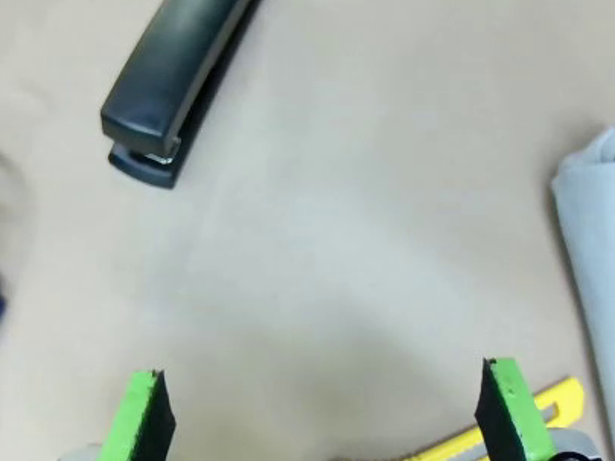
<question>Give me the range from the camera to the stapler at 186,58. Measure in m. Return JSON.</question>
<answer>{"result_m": 0.205}</answer>
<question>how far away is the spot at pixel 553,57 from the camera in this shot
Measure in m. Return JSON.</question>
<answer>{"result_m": 0.280}</answer>
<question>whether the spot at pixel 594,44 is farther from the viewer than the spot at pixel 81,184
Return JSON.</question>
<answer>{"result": true}</answer>
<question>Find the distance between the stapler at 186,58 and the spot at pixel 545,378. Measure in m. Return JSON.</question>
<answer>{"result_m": 0.226}</answer>
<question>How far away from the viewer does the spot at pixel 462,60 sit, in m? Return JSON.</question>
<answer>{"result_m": 0.270}</answer>
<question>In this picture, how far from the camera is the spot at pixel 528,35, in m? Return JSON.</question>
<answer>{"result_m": 0.279}</answer>
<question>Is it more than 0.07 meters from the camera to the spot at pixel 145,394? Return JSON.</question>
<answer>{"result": true}</answer>
